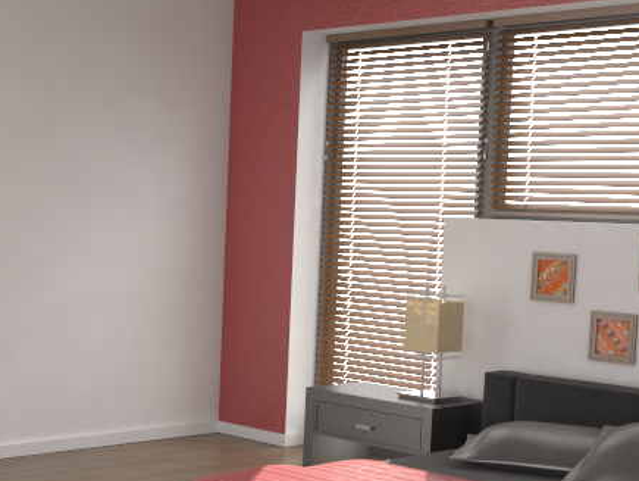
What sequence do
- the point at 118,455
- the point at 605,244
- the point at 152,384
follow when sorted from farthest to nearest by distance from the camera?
the point at 152,384, the point at 118,455, the point at 605,244

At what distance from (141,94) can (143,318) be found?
3.69 ft

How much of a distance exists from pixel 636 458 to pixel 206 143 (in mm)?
3207

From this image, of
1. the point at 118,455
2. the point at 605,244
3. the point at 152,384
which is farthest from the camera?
the point at 152,384

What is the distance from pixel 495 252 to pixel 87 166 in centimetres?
200

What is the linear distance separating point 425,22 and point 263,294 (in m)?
1.60

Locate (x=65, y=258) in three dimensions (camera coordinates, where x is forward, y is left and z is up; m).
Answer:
(6.20, 1.22, -0.08)

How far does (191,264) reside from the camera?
6.82m

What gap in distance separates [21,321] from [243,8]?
208cm

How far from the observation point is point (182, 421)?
6822 millimetres

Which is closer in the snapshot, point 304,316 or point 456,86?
point 456,86

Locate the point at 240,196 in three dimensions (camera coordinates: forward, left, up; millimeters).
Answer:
(6921, 422, 233)

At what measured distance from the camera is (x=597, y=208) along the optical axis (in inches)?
226

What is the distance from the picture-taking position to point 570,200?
581cm

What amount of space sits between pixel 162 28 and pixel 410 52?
1241 millimetres

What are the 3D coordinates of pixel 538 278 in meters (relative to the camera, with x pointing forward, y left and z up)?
(5.58, -0.90, -0.16)

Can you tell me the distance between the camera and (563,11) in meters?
5.83

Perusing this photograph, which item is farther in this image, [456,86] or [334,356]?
[334,356]

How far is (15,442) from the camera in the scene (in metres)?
6.02

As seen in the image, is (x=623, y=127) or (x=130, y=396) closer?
(x=623, y=127)

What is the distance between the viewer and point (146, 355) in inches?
260

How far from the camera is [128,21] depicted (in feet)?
21.1

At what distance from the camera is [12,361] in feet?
19.7
